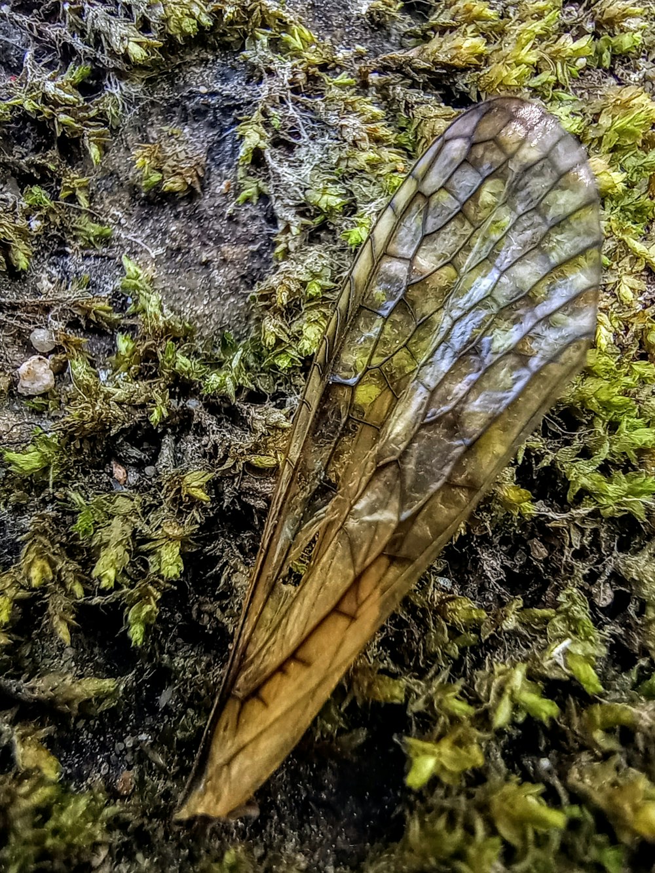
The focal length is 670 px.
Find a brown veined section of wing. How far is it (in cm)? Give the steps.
Pixel: (409, 417)
Opposite edges: (215, 815), (555, 124)
Size in pixels = √((555 - 215)² + (815 - 124)²) = 770 px
Physical size ≈ 2.7 cm
Distance = focal length · physical size / size in pixels = 670 · 2.7 / 770 = 2.3 cm
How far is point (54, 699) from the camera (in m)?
0.027
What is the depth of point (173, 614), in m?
0.029
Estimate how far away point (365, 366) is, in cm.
2.5
